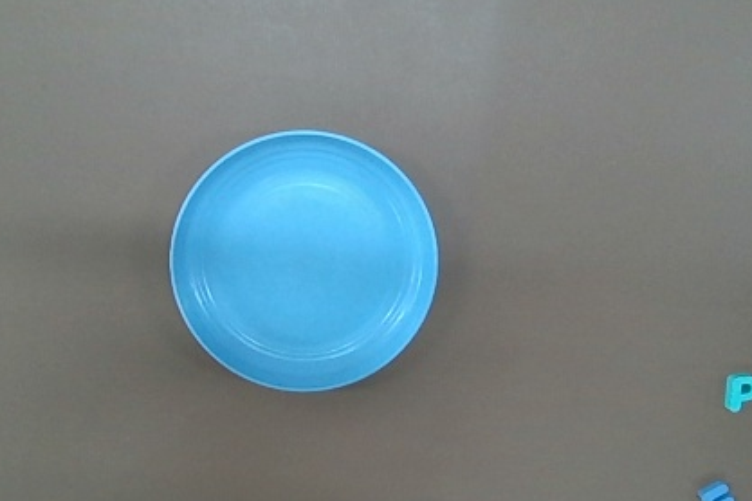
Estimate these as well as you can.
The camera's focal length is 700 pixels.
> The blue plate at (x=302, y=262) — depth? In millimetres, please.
Approximately 535 mm.
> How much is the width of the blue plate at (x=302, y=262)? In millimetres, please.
Approximately 197 mm.
